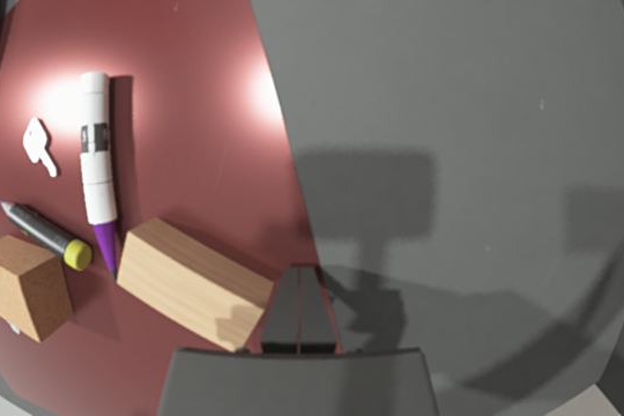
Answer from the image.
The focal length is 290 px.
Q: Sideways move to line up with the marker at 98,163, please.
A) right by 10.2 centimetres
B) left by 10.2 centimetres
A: B
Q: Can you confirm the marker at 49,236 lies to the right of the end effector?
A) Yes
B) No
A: B
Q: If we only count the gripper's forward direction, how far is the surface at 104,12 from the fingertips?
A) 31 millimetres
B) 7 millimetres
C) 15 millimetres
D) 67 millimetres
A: D
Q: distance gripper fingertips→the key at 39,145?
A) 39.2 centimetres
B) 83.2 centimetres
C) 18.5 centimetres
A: C
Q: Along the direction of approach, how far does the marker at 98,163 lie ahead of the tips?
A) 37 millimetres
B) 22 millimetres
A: B
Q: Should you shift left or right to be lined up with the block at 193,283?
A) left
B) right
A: A
